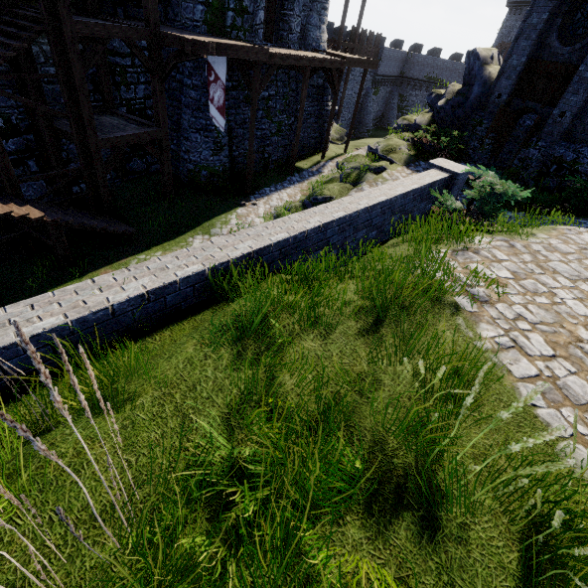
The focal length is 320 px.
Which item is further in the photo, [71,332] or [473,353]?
[473,353]

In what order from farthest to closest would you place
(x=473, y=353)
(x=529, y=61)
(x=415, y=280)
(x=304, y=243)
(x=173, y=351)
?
1. (x=529, y=61)
2. (x=304, y=243)
3. (x=415, y=280)
4. (x=473, y=353)
5. (x=173, y=351)

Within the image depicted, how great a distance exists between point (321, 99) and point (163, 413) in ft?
78.9

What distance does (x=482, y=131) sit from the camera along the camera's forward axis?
16.1 meters

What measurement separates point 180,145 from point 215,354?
1550 cm

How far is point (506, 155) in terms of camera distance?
1659 centimetres

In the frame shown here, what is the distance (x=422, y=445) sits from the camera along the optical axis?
2500 mm

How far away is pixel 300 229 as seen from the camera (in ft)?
16.4

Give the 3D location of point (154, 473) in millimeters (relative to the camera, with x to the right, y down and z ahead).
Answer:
(-926, 1188, 2119)

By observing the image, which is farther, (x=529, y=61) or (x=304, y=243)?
(x=529, y=61)

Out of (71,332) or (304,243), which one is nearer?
(71,332)

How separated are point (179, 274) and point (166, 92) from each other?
1565cm

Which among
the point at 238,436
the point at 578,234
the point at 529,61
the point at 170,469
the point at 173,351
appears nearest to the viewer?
the point at 170,469

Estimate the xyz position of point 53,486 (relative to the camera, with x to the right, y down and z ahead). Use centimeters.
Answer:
(-150, 120, 199)

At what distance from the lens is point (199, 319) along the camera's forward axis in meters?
3.81

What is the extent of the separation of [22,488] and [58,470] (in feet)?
0.62

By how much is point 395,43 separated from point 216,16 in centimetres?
4004

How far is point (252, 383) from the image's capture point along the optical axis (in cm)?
275

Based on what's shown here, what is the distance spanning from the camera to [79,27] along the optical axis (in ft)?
28.9

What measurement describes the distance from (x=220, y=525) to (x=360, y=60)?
24144mm

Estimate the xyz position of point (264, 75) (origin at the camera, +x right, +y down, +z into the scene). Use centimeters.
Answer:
(-128, -950, 1374)

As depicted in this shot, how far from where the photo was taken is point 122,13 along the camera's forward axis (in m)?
12.8

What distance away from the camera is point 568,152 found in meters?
12.3
